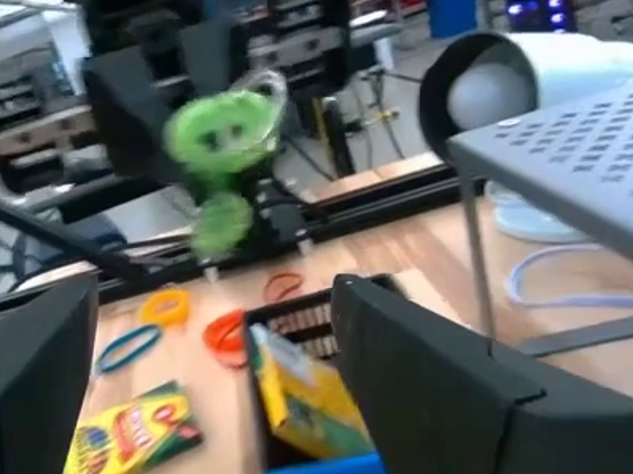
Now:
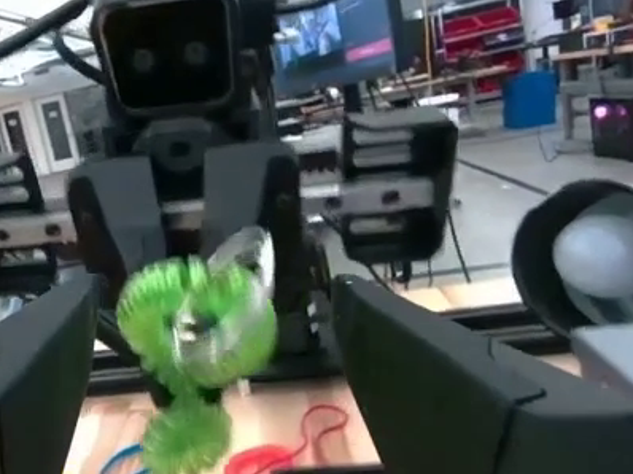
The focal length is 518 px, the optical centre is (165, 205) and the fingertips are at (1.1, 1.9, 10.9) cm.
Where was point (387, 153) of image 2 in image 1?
[303, 14]
